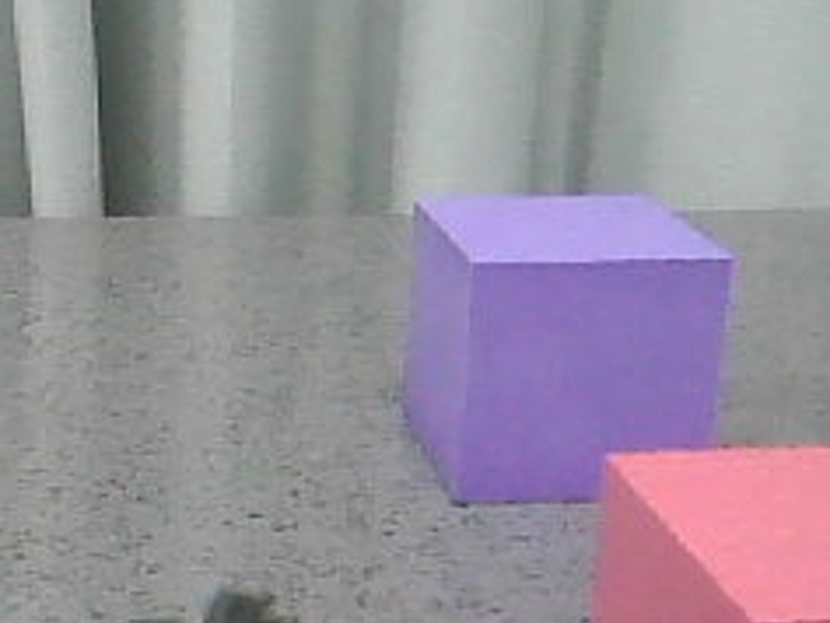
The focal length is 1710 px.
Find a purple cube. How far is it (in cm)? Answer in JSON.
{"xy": [572, 313], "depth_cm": 39.0}
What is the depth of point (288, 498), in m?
0.406
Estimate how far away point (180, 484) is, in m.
0.415
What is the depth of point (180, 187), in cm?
67.8
